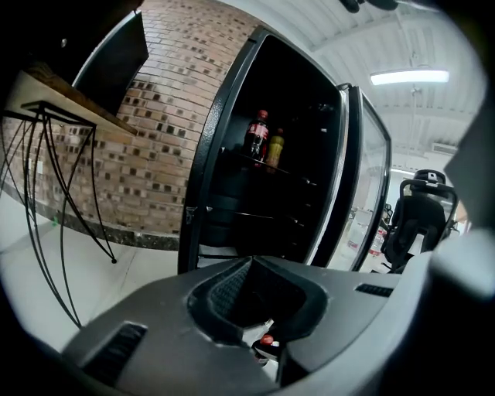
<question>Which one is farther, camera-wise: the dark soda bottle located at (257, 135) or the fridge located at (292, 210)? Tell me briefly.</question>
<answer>The more distant is the fridge.</answer>
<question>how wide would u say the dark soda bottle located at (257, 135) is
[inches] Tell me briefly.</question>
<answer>I'd put it at 2.3 inches.</answer>
